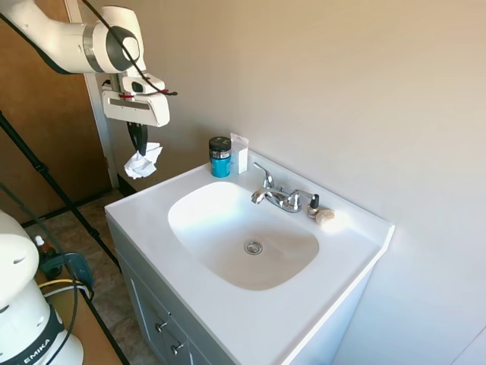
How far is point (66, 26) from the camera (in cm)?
58.9
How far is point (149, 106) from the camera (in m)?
0.71
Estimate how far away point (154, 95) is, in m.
0.70
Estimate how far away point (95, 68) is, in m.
0.61
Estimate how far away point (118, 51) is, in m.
0.59
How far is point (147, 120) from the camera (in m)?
0.73
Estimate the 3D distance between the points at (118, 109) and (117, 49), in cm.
20.8
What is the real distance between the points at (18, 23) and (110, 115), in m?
0.30
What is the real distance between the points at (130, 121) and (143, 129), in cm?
3.7
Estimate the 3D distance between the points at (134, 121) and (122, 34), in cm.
21.5
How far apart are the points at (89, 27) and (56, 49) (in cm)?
7.6
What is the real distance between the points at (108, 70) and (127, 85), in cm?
8.0
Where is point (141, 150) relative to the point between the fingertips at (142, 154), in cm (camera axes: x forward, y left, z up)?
-2.1, -0.5, 1.0
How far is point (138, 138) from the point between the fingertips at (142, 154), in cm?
5.2
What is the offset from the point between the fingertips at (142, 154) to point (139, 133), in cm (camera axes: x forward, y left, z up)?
-4.5, -0.7, 5.1
